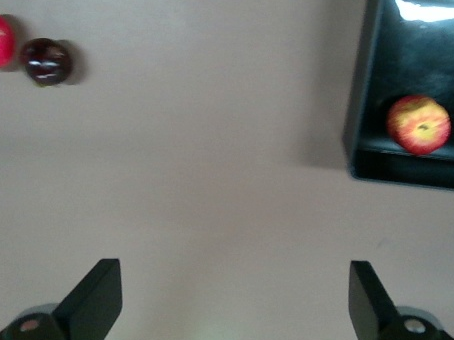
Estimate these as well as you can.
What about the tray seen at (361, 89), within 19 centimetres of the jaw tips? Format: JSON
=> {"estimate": false}
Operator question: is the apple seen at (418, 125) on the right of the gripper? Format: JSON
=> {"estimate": true}
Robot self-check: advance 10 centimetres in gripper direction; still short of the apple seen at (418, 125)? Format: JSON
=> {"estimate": true}
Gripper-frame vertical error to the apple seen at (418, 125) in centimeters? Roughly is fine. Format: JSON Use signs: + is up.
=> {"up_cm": 5}
